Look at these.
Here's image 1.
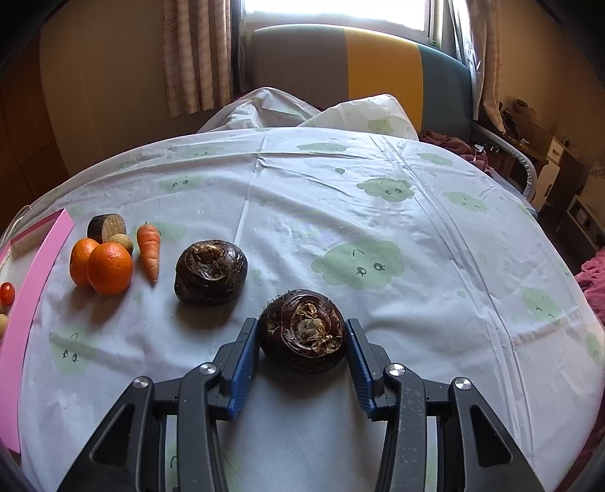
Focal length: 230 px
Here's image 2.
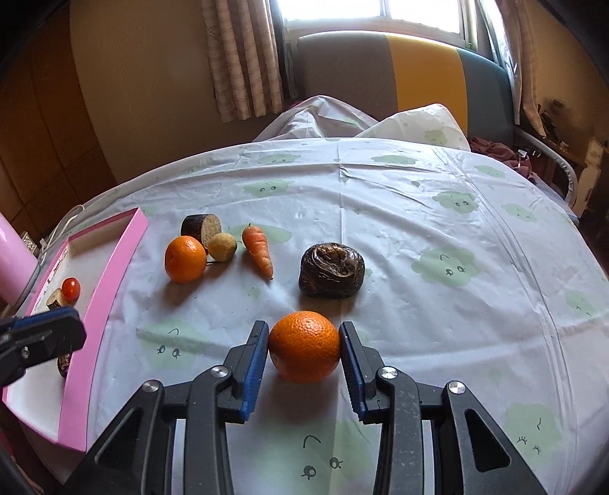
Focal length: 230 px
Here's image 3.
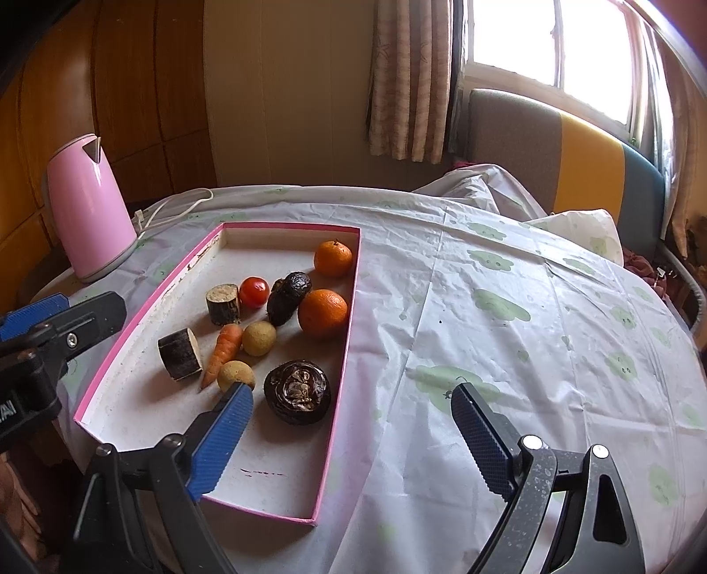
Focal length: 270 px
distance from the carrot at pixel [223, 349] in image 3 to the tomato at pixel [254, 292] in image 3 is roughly 2.5 inches
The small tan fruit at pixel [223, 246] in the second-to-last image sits 7.6 inches from the camera.
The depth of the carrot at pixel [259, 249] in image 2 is 7.5 inches.
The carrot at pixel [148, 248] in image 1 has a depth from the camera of 6.0 inches.
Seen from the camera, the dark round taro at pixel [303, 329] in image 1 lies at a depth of 4.1 inches.
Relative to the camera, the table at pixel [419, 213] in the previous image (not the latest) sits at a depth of 8.6 inches.
